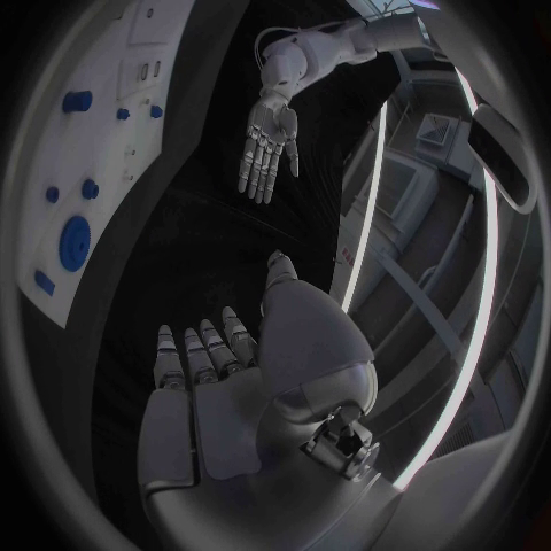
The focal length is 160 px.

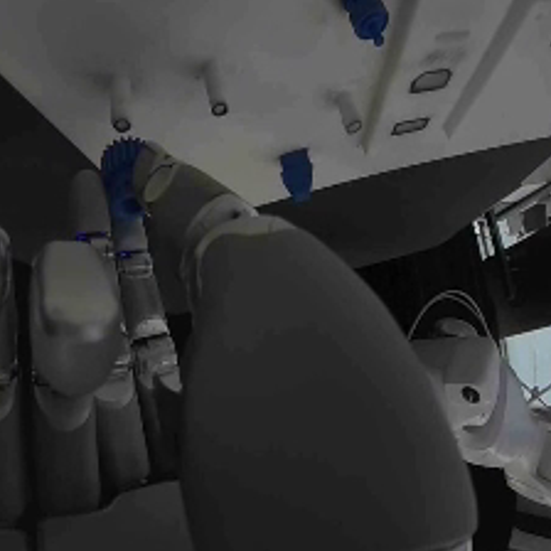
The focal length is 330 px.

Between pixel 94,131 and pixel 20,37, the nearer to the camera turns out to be pixel 20,37.
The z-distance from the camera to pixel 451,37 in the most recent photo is 13.2 centimetres.
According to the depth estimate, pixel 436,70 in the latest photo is 15.0 centimetres from the camera.
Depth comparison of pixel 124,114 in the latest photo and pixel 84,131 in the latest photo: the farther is pixel 84,131 in the latest photo.
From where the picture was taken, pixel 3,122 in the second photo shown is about 10.7 centimetres away.
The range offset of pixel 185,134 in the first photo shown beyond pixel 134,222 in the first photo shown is 12.3 centimetres.
